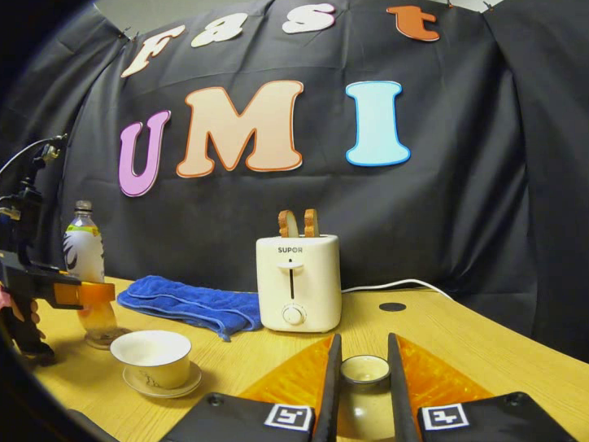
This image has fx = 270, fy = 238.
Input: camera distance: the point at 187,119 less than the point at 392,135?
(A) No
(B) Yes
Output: (A) No
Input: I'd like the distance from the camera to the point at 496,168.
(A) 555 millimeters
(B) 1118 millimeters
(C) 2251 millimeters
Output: (A) 555 millimeters
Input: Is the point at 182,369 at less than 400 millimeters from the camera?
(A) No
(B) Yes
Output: (B) Yes
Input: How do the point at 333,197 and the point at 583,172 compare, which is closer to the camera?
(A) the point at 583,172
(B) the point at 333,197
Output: (A) the point at 583,172
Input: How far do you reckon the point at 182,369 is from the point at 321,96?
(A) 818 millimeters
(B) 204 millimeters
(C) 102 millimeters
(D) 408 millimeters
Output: (A) 818 millimeters
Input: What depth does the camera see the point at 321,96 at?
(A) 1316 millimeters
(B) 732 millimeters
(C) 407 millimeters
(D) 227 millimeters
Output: (B) 732 millimeters
